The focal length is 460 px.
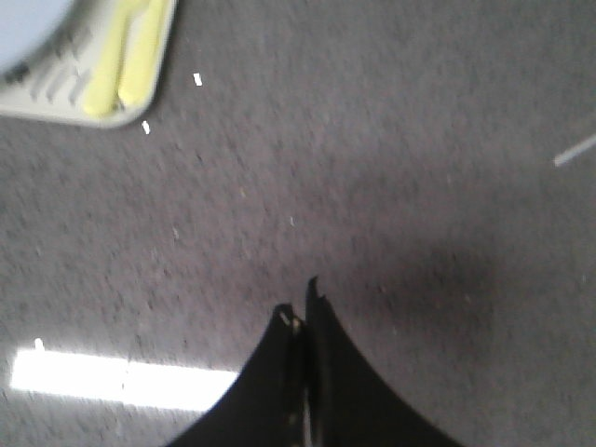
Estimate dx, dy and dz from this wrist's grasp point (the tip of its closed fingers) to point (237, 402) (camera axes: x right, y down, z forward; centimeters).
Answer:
(-1.2, -0.2, -4.4)

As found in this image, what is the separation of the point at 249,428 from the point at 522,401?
0.32 metres

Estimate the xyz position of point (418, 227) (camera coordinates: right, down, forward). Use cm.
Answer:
(9.1, 1.1, 33.9)

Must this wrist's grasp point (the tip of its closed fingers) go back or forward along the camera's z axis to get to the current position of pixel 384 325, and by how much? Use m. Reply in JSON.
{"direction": "forward", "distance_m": 0.208}

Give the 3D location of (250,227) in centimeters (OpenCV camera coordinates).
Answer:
(-3.2, 1.1, 33.4)

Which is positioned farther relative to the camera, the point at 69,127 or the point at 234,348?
the point at 69,127

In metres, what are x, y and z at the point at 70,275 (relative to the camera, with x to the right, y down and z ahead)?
(-0.156, 0.043, 0.321)

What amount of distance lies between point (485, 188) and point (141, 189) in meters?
0.26

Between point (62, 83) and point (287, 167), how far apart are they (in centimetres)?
17.9

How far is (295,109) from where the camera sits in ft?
1.16

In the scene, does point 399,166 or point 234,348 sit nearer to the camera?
point 234,348

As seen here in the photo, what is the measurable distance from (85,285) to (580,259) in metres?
0.35

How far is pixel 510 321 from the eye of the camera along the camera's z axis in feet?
1.08

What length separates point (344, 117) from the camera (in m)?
0.35

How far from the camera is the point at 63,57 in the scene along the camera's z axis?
13.79 inches

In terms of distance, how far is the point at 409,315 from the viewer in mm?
326

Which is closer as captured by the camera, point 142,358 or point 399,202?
point 142,358

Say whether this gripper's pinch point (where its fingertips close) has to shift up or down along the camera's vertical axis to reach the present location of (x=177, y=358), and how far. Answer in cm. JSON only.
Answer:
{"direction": "down", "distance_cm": 6.8}

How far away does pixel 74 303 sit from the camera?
318 mm

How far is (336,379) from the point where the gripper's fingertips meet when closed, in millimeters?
38

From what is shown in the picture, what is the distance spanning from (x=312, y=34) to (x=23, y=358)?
0.32 m

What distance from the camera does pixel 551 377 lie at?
32.2 centimetres

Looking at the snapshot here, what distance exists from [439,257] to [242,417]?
290 millimetres

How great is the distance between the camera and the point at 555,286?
0.33 metres

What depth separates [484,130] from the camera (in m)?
0.36
